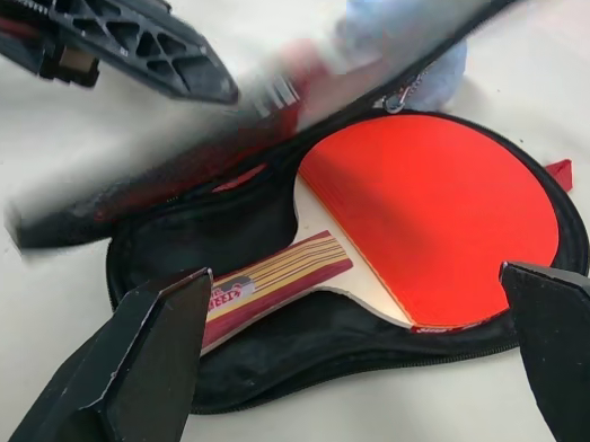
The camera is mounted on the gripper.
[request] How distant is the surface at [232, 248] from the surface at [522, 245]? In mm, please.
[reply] about 148 millimeters
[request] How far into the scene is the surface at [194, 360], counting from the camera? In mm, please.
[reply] about 88 millimeters
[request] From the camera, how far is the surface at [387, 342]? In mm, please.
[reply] about 190 millimeters
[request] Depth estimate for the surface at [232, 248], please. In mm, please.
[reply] about 213 millimeters
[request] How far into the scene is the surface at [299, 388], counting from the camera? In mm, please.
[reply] about 181 millimeters
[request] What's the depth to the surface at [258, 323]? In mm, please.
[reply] about 192 millimeters
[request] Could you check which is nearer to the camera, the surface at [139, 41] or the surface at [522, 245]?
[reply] the surface at [139, 41]
